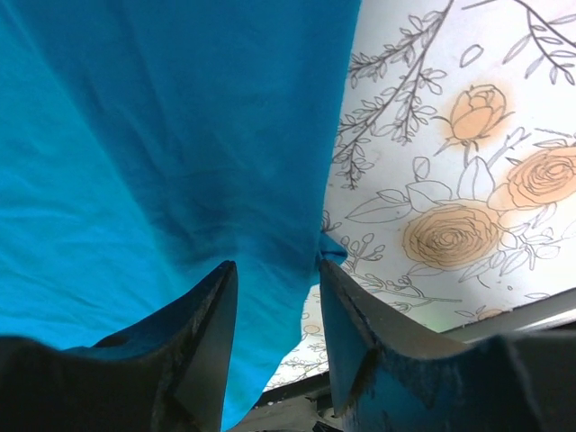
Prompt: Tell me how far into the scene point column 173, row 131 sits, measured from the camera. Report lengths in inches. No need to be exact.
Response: The camera is 5 inches from point column 173, row 131.

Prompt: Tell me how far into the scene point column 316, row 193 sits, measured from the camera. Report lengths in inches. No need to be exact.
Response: Roughly 6 inches from the viewpoint.

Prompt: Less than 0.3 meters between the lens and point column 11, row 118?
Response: yes

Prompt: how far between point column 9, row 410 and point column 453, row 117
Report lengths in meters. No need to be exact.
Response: About 0.13 meters.

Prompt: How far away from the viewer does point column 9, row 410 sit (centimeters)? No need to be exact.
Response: 3 centimeters.

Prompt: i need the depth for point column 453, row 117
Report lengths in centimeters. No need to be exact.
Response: Estimated at 13 centimeters.

